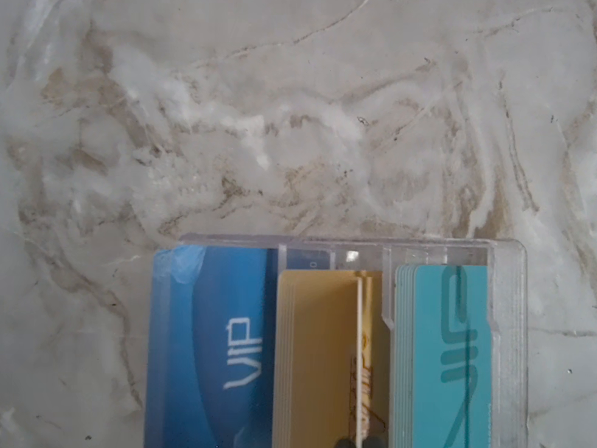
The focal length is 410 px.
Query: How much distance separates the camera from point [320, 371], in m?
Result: I'd estimate 0.129 metres.
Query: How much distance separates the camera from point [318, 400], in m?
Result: I'd estimate 0.128 metres.
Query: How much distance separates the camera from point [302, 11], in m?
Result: I'd estimate 0.200 metres.
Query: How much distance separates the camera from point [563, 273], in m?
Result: I'd estimate 0.152 metres.
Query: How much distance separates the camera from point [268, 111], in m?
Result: I'd estimate 0.202 metres.
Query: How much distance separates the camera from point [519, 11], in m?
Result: I'd estimate 0.165 metres.
